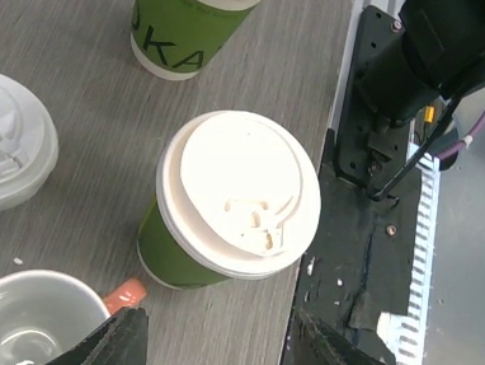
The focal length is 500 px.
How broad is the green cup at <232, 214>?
Around 8.7 centimetres

